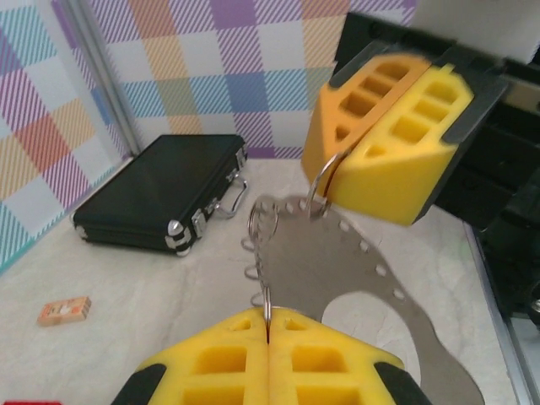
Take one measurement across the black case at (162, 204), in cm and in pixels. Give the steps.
True size ~ 31.3 cm
Opposite edges: (115, 245), (242, 137)
Size in pixels = sqrt((242 - 115)**2 + (245 - 137)**2) = 167 px
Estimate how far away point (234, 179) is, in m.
0.641
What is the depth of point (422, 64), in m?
0.123
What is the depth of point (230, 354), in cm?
7.2
